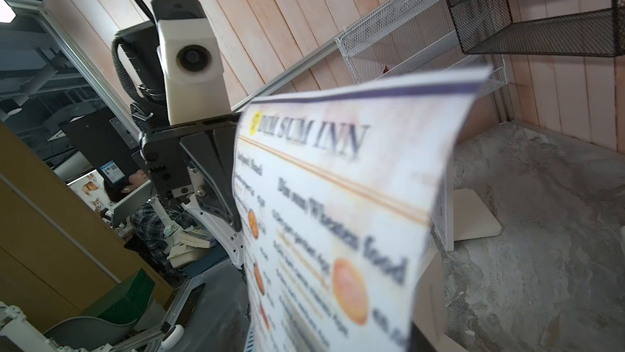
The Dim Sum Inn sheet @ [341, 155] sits 6.5 cm from the gripper's fingertips.
